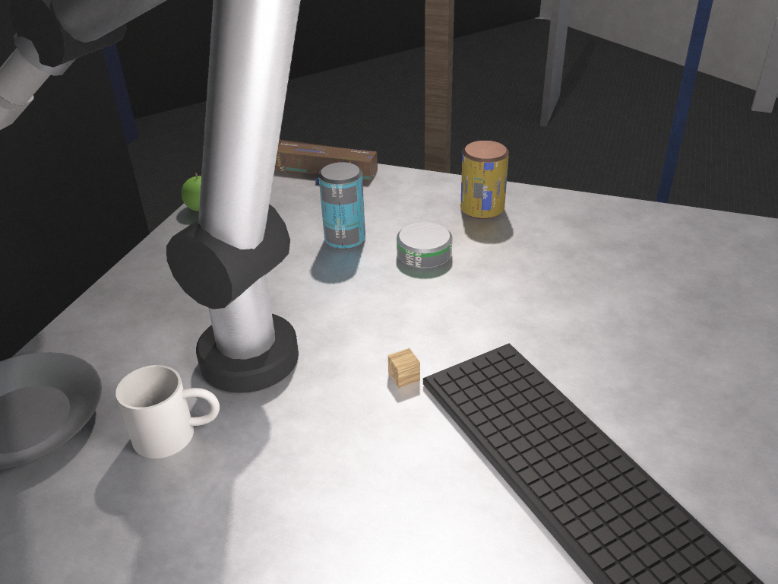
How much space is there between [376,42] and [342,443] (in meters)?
4.09

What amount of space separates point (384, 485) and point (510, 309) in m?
0.35

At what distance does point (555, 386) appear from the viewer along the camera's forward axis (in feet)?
3.00

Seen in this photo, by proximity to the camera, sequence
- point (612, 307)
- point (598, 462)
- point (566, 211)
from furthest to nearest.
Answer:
point (566, 211)
point (612, 307)
point (598, 462)

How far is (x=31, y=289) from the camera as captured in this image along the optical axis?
1416 millimetres

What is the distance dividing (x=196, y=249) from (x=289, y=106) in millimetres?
3399

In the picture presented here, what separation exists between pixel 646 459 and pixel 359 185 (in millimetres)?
562

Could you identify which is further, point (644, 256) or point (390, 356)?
point (644, 256)

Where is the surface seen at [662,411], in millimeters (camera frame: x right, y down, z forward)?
(322, 140, 877)

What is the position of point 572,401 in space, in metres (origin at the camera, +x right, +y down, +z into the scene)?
(0.220, 0.131, 0.894)

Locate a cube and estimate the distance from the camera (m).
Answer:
(403, 367), 0.905 m

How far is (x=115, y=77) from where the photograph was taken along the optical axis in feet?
11.61

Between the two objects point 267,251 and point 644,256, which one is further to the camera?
point 644,256

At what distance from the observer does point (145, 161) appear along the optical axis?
11.667 ft

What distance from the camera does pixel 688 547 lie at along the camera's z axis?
711mm

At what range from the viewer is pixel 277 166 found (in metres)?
1.39

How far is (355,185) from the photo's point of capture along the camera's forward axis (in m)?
1.11

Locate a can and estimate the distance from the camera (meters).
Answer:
(484,179), 1.187 meters

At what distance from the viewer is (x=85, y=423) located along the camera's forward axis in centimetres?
85.3
